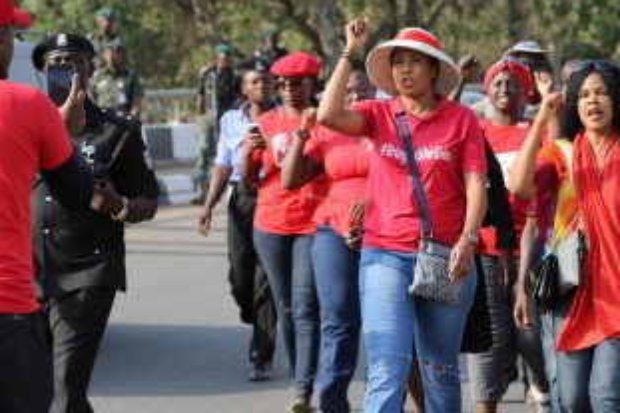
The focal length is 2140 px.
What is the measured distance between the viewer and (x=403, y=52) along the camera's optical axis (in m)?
8.64

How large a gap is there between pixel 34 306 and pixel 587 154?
321 centimetres

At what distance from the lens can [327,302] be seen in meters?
10.7

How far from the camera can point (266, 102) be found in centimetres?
1238

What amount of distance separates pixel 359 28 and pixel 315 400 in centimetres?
379

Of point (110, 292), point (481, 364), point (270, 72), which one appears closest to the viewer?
point (110, 292)

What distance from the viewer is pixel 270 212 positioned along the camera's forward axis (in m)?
11.7

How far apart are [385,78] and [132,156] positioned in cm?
116

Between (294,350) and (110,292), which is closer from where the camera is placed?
(110,292)

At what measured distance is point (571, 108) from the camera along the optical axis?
8.82 metres

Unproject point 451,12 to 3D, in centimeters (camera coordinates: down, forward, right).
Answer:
(-440, 4870, 322)

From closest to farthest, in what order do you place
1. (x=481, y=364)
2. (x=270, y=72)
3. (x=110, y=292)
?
(x=110, y=292) < (x=481, y=364) < (x=270, y=72)

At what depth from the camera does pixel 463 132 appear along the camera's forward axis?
8626 millimetres

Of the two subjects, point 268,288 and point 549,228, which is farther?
point 268,288

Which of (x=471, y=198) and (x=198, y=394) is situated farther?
(x=198, y=394)

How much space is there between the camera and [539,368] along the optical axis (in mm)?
10644

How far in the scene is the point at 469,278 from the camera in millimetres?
8766

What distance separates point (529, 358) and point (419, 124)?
2341mm

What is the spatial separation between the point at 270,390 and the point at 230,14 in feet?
107

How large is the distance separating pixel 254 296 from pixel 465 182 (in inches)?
160

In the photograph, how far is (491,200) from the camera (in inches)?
346

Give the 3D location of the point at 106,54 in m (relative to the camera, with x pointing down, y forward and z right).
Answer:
(-1.50, 21.25, -2.01)

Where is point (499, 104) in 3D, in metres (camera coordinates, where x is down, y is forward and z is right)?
(-0.49, 10.32, 0.91)
